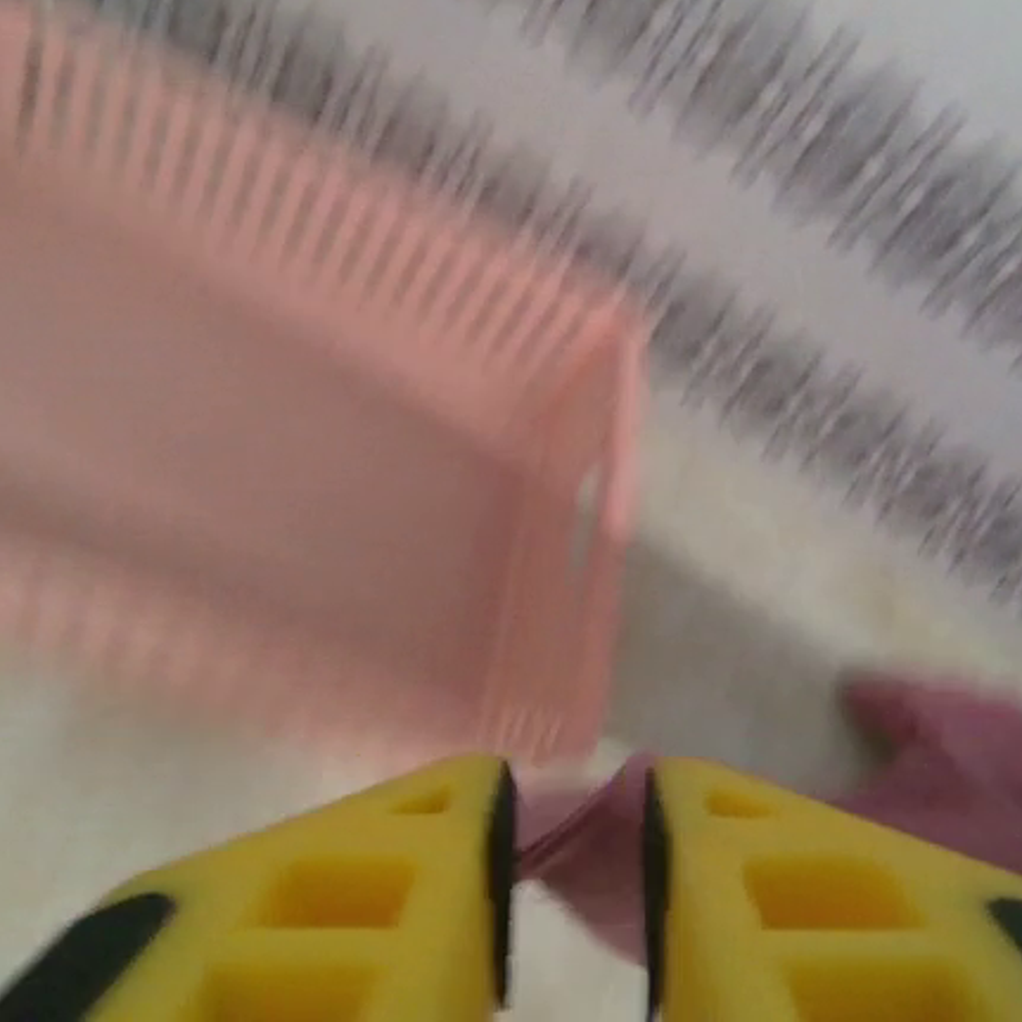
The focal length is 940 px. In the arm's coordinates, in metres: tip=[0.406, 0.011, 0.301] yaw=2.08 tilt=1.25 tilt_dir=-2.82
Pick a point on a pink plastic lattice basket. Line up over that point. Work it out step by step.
Pink plastic lattice basket: pixel (304, 406)
Where the gripper would land: below the picture
Gap right in the picture ≈ -0.003 m
Gap up in the picture ≈ 0.287 m
Picture right, in the arm's axes = (cos(yaw), sin(yaw)) = (cos(2.08), sin(2.08)) = (-0.487, 0.873)
Picture up, in the arm's axes = (-sin(yaw), cos(yaw)) = (-0.873, -0.487)
Move = gap right * picture right + gap up * picture up = -0.003 * (-0.487, 0.873) + 0.287 * (-0.873, -0.487) = (-0.249, -0.142) m
Target = tip + move = (0.406, 0.011) + (-0.249, -0.142) = (0.157, -0.131) m
Length of the move = sqrt((-0.249)^2 + (-0.142)^2) = 0.287 m
Lined up before moving (within 0.02 m)? 0.287 >= 0.02, so no
